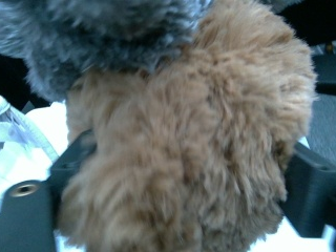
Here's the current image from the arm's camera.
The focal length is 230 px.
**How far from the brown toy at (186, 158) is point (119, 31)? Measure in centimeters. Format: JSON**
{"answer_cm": 4.3}

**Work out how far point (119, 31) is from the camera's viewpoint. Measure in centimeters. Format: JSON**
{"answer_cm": 6.9}

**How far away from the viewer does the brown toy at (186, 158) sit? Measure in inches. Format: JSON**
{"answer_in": 2.6}

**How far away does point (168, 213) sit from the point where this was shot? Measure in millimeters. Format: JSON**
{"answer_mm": 63}

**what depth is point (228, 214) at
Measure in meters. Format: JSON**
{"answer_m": 0.071}

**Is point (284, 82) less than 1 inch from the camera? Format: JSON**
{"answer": false}

